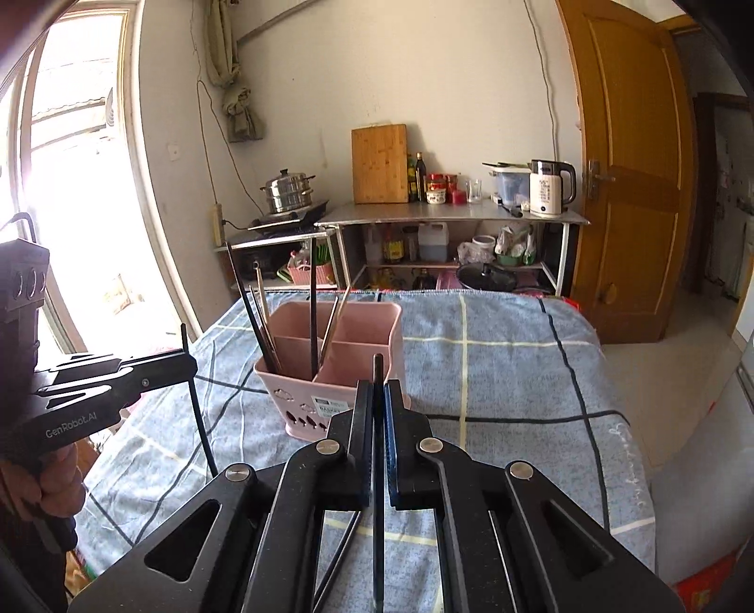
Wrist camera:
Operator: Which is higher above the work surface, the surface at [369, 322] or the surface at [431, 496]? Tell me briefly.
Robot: The surface at [431, 496] is higher.
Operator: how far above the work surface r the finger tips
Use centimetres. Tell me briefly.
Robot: The drop is 19 cm.
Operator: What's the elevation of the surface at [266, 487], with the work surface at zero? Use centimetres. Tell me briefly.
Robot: It's 21 cm up.
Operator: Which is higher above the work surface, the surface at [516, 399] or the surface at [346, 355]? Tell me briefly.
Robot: The surface at [346, 355] is higher.
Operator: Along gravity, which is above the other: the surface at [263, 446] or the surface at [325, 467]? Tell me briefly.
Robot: The surface at [325, 467] is higher.
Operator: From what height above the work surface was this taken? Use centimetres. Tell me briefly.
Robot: The camera is at 29 cm.
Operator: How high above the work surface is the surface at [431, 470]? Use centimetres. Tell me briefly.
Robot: It's 21 cm up.
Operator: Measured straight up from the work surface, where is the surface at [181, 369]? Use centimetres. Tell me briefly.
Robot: It's 19 cm up.
